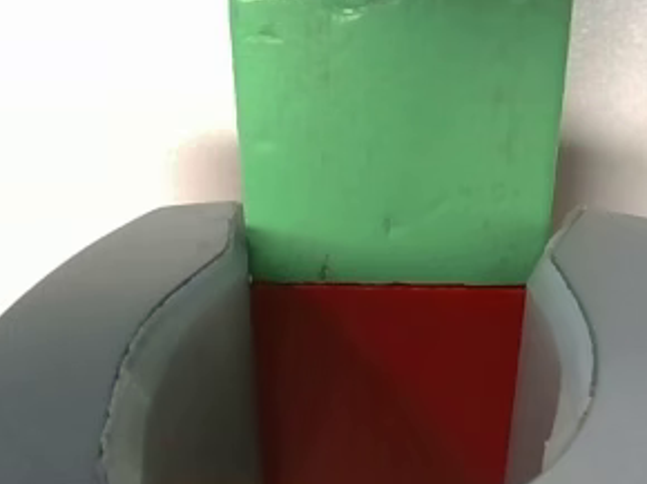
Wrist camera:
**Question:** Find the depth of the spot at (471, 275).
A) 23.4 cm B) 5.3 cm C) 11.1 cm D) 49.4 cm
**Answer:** C)

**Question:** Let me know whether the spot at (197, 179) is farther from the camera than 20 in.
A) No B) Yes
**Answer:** A)

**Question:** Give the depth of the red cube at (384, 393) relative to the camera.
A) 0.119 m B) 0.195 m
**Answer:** A)

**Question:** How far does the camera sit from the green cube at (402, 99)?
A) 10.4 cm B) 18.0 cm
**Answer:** A)

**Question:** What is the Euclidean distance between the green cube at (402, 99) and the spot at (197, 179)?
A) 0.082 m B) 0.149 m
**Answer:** A)

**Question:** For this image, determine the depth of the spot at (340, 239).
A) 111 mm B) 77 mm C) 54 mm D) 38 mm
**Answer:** A)

